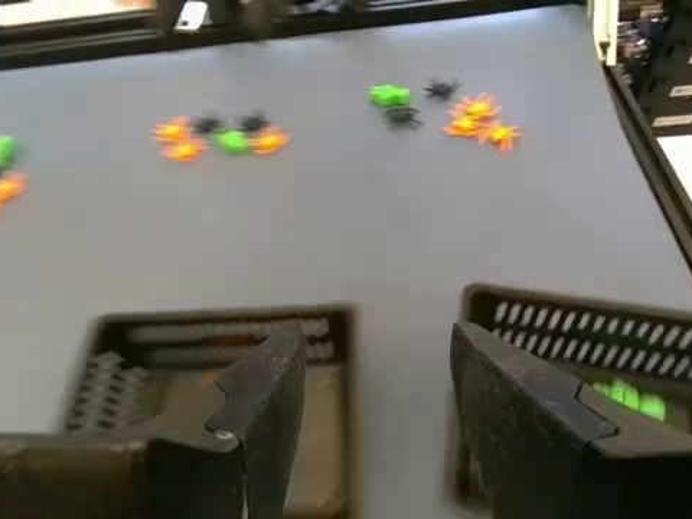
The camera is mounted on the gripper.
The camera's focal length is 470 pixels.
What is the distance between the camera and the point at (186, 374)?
Approximately 29.6 centimeters.
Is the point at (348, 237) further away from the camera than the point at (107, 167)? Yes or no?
no
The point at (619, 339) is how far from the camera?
The camera is 25.6 centimeters from the point at (619, 339).
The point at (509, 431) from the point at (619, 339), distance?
approx 21.6 centimeters
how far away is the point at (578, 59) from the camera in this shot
Looks like 44.8 centimeters.
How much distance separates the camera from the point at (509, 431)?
Maybe 7.6 centimeters.
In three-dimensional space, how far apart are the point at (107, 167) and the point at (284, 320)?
About 27.9 centimeters, straight-line.
